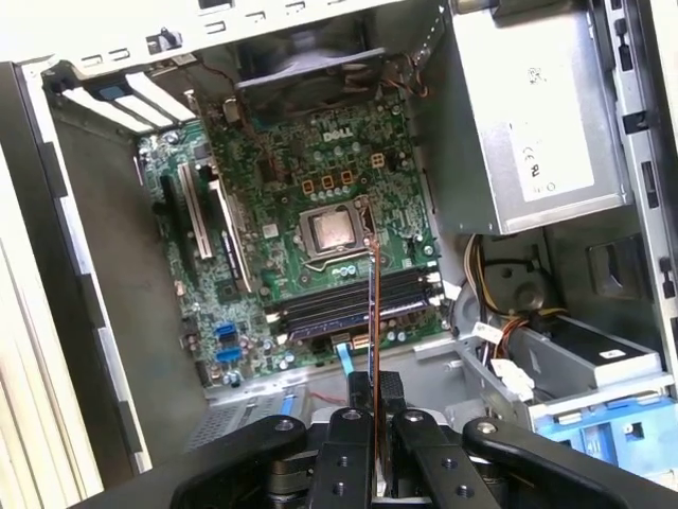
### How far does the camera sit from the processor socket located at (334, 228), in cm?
38.3

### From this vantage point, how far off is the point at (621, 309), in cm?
28.2

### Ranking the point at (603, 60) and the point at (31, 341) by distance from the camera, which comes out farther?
point at (31, 341)

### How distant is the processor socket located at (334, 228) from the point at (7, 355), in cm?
34.9

